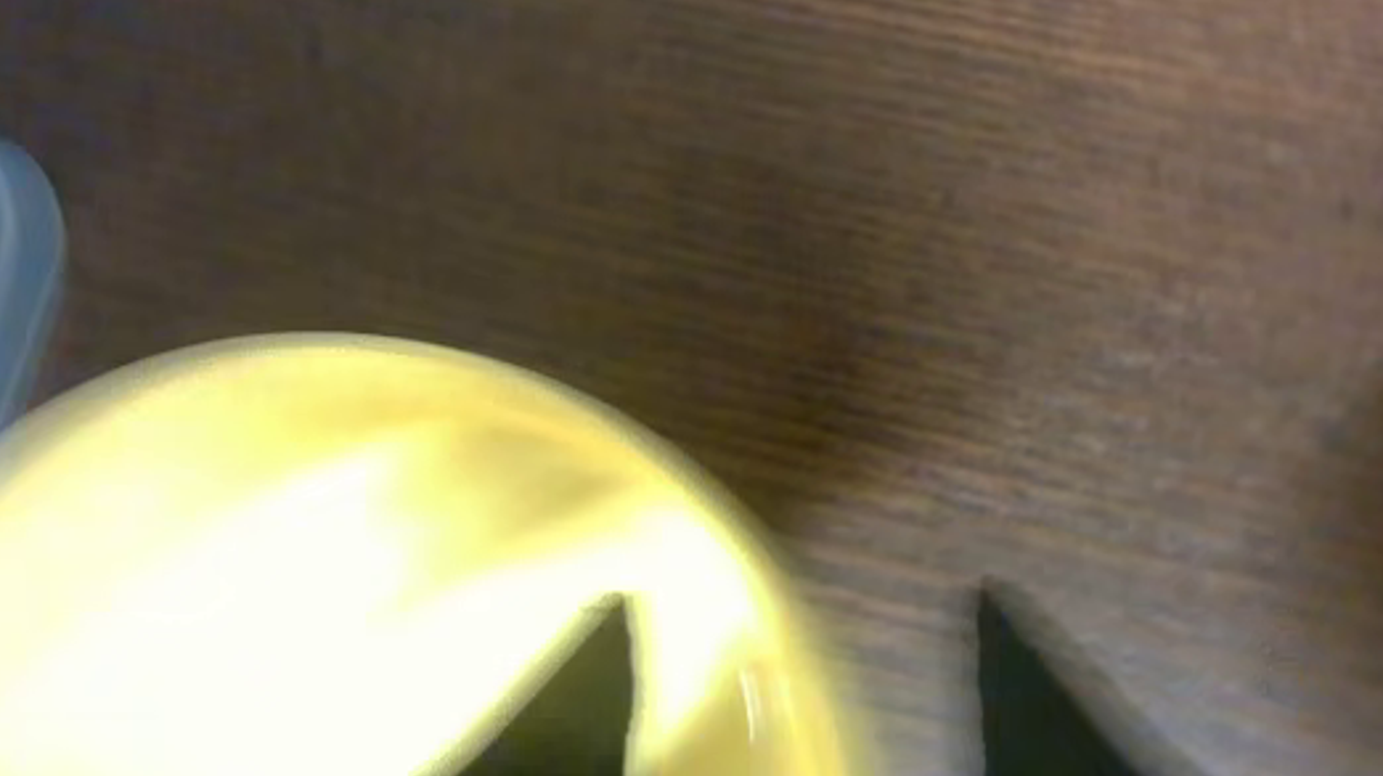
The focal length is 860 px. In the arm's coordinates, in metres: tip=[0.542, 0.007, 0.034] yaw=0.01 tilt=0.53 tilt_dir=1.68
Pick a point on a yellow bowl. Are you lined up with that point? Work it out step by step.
Yellow bowl: pixel (292, 541)
Going straight down, the gripper lands at: (796, 573)
Offset right in the image ≈ -0.074 m
Offset up in the image ≈ 0.006 m
Image right, in the arm's axes = (cos(yaw), sin(yaw)) = (cos(0.01), sin(0.01)) = (1.000, 0.010)
Image up, in the arm's axes = (-sin(yaw), cos(yaw)) = (-0.010, 1.000)
Move = offset right * image right + offset up * image up = -0.074 * (1.000, 0.010) + 0.006 * (-0.010, 1.000) = (-0.074, 0.005) m
New position = tip + move = (0.542, 0.007) + (-0.074, 0.005) = (0.468, 0.012) m
Length of the move = sqrt((-0.074)^2 + 0.005^2) = 0.074 m
Lined up (within 0.02 m)? 0.074 >= 0.02, so no
